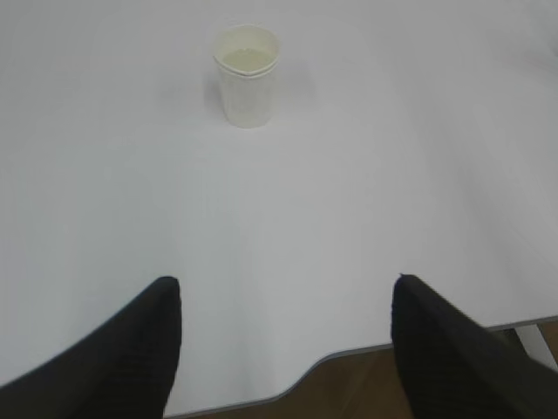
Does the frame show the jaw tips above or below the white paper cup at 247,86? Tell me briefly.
In the frame, the jaw tips are below the white paper cup at 247,86.

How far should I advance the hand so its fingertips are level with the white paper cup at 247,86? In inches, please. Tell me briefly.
12.7 inches in the pointing direction.

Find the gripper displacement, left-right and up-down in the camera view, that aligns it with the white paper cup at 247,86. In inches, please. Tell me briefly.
That's 1.4 inches left and 1.0 inches up.

